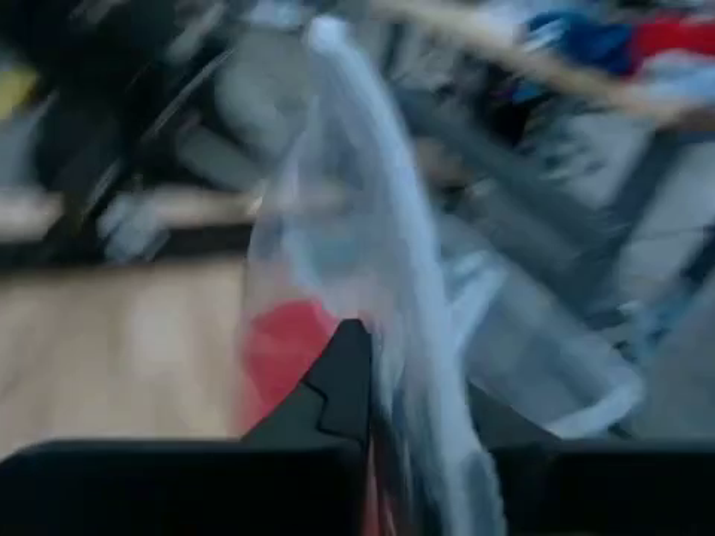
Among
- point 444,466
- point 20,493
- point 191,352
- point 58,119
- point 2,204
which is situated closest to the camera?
point 20,493

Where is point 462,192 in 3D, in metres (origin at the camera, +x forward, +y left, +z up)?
(1.781, -0.378, 0.275)

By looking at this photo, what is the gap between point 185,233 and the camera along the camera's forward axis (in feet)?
1.940

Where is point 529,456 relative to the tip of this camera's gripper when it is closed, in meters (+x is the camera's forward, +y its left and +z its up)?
(-0.068, -0.013, 0.002)

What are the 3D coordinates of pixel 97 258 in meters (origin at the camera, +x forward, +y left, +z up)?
(0.546, 0.309, 0.012)

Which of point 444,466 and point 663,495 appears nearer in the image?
point 663,495

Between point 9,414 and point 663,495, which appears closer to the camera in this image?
point 663,495

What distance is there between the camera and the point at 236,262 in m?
0.601

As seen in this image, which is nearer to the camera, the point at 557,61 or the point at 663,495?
the point at 663,495

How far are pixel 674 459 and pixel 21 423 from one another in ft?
1.516

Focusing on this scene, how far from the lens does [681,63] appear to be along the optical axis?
3.470 ft

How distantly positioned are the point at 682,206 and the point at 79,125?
11.836ft

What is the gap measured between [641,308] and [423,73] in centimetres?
113.2

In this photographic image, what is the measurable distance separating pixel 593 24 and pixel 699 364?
1.435 meters

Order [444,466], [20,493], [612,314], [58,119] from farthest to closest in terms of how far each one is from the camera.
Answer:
[612,314], [58,119], [444,466], [20,493]

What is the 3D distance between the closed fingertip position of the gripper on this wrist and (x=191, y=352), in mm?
403

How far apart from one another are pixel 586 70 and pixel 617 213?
0.339 meters

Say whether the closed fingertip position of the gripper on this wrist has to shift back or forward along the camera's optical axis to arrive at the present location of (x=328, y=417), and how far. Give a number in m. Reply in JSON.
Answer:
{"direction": "back", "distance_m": 0.047}

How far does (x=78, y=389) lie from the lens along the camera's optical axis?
0.407 metres

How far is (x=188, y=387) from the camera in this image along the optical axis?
435 millimetres

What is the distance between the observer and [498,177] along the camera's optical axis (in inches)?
55.30

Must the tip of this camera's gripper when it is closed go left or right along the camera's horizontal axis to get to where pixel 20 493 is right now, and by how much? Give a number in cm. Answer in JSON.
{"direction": "left", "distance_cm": 2.6}

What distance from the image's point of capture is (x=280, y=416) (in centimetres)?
6.3

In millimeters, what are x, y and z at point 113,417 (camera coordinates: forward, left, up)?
(395, 209, -128)

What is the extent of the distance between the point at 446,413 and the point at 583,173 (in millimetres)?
3515

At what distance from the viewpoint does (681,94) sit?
1.050 metres

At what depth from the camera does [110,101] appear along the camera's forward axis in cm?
25.6
